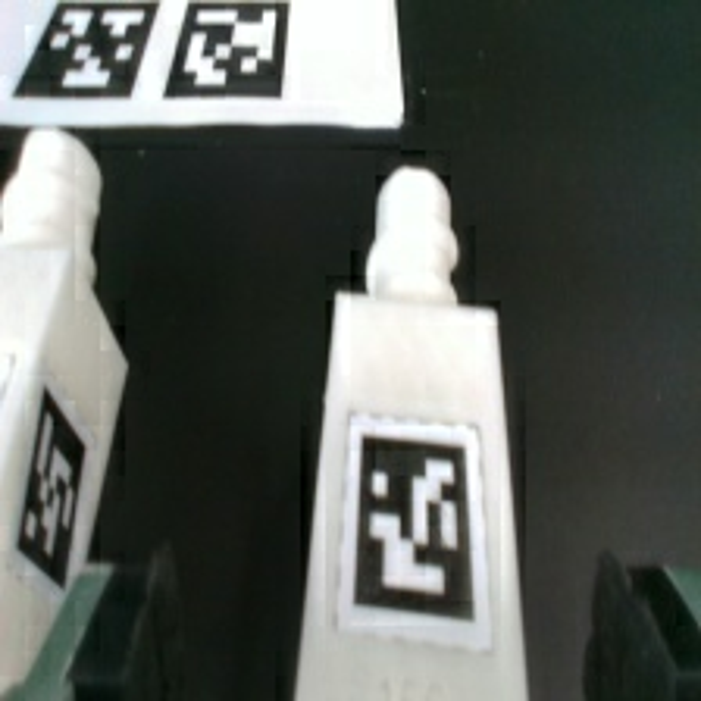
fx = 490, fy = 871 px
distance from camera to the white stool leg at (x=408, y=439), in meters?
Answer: The depth is 0.096 meters.
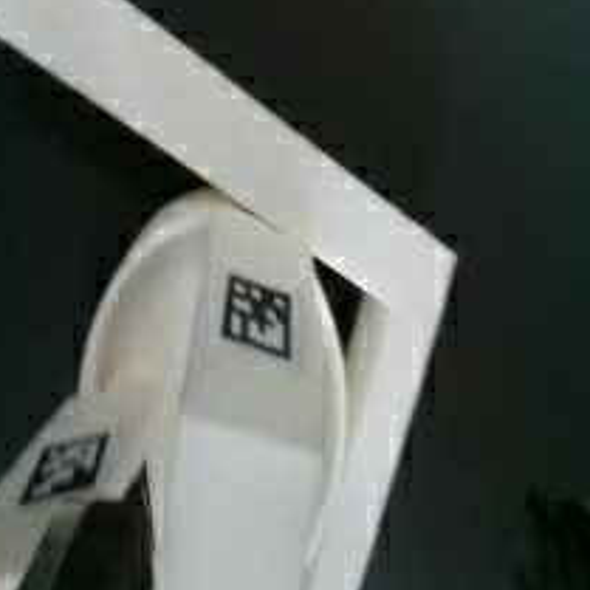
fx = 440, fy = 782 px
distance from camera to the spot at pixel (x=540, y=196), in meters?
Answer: The depth is 0.210 meters.
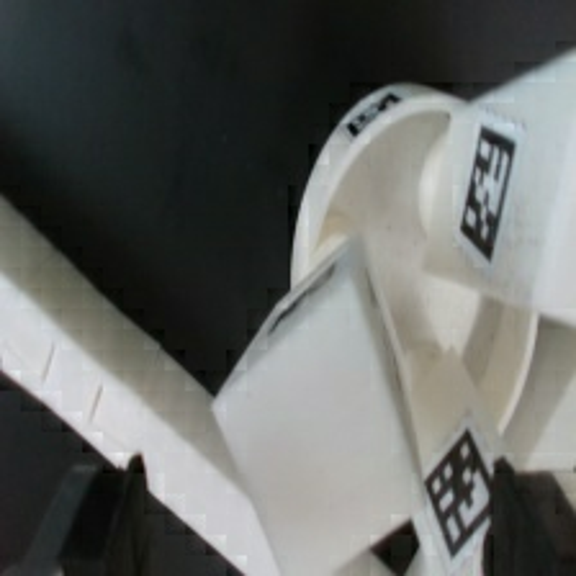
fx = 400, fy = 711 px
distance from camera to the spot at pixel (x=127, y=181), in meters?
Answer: The depth is 0.180 meters.
